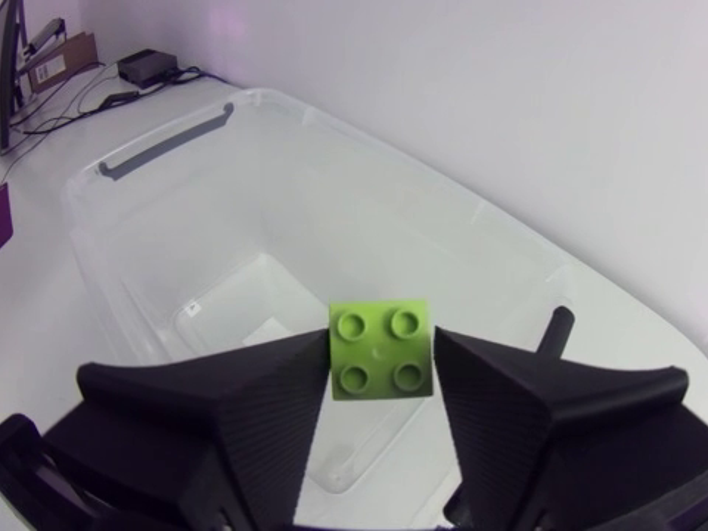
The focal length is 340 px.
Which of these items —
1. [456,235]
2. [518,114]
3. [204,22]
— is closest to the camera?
[456,235]

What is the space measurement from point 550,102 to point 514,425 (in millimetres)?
409

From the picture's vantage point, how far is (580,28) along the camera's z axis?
0.242 m

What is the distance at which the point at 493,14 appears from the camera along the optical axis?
29.6 cm

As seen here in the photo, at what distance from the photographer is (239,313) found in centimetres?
31.8

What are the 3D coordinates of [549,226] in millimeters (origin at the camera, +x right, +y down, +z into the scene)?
(284, -55, 429)

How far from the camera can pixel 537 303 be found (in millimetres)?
170

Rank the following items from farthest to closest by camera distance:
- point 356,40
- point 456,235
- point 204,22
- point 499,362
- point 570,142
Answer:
1. point 204,22
2. point 356,40
3. point 570,142
4. point 456,235
5. point 499,362

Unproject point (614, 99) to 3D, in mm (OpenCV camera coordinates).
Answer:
(299, -192, 267)

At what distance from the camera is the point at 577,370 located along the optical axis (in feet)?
0.210

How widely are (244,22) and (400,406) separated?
2.387ft

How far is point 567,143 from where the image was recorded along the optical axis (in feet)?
1.126

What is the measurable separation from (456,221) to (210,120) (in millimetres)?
204

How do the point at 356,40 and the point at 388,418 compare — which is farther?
the point at 356,40

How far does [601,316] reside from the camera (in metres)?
0.348

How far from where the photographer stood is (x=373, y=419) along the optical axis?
0.266 meters

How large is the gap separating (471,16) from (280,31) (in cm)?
36.0

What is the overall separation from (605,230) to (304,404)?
0.465 metres

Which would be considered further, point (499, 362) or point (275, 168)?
point (275, 168)

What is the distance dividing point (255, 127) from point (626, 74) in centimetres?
40.2

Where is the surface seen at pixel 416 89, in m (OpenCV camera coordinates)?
(0.087, -0.255, 0.433)

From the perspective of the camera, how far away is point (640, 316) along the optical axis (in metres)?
0.350
